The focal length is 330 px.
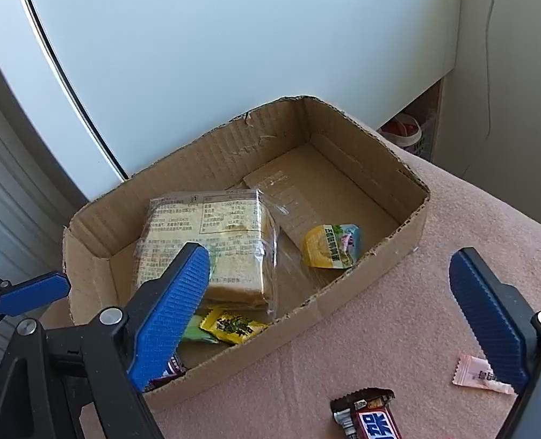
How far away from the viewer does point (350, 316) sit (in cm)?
22.6

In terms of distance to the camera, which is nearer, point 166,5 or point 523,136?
point 166,5

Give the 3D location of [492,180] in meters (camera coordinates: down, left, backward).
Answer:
(-0.072, -0.489, -0.614)

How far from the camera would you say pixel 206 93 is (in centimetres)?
28.9

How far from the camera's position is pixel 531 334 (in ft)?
0.194

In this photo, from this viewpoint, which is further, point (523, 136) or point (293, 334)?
point (523, 136)

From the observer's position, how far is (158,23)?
221 millimetres

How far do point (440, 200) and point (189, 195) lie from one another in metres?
0.209

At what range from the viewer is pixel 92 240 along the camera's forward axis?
0.915 ft

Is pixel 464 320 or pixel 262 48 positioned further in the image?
pixel 262 48

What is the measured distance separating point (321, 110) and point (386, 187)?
90 mm

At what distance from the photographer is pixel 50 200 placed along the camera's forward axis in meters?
0.374

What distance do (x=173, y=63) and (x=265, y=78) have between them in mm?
106

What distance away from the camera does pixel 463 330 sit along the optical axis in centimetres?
19.4

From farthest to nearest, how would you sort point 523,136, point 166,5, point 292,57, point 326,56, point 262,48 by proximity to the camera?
point 523,136, point 326,56, point 292,57, point 262,48, point 166,5

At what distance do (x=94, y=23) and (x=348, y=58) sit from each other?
0.990 feet

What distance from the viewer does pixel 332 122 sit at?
273mm

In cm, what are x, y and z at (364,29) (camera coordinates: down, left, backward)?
(-23.8, -11.4, -35.5)

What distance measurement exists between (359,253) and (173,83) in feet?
0.686

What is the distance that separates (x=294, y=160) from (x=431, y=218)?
14.0 cm

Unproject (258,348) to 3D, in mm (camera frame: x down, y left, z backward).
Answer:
(79, 10, -192)

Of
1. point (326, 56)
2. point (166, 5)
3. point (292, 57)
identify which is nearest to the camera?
point (166, 5)

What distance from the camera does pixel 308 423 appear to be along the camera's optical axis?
7.43 inches
